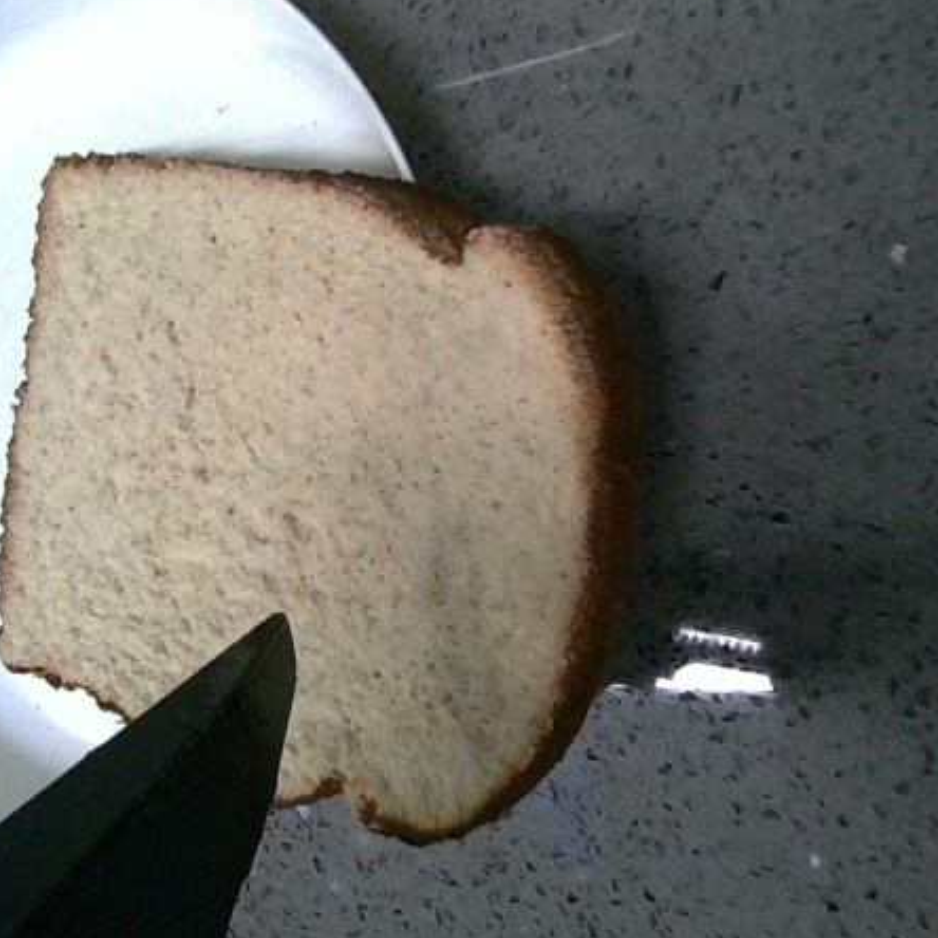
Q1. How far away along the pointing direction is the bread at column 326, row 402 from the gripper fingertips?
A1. I'd say 1.7 inches.

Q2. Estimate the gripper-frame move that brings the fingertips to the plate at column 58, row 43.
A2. Shift 4.5 inches left, 2.2 inches up and 4.7 inches forward.

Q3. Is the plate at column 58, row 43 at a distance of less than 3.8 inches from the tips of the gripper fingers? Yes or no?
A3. no

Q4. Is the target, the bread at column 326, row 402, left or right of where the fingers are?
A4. Left, that's it.

